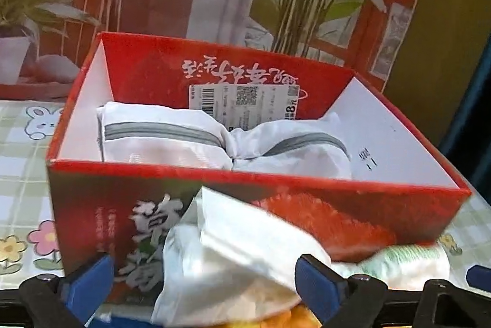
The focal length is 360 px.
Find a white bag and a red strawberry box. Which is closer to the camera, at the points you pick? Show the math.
White bag: at (229, 257), depth ≈ 16.2 cm
Red strawberry box: at (406, 193), depth ≈ 20.7 cm
Depths: 16.2 < 20.7
Answer: white bag
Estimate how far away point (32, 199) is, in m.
0.311
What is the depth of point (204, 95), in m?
0.390
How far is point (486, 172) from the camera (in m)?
0.623
